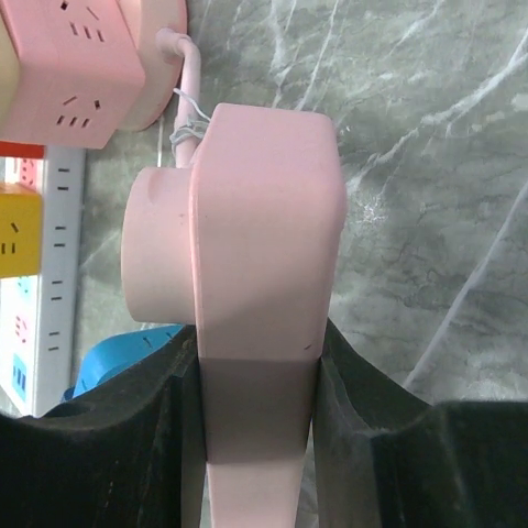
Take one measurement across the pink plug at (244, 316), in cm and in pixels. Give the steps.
Physical size ≈ 4.5 cm
Endpoints: (126, 297), (323, 330)
Size in the image = sqrt((323 - 126)^2 + (330 - 297)^2) = 200 px
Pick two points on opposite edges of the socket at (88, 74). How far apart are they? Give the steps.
Physical size ≈ 5.6 cm
Endpoints: (20, 74), (144, 74)
Size in the image = 144 - 20 = 124 px
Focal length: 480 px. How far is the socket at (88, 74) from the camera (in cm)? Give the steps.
Distance = focal length * physical size / size in the image = 480 * 5.6 / 124 = 21.7 cm
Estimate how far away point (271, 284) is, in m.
0.09
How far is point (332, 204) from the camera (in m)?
0.08
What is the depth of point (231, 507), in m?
0.14
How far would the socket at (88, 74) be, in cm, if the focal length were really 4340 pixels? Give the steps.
Distance = focal length * physical size / size in the image = 4340 * 5.6 / 124 = 196.0 cm
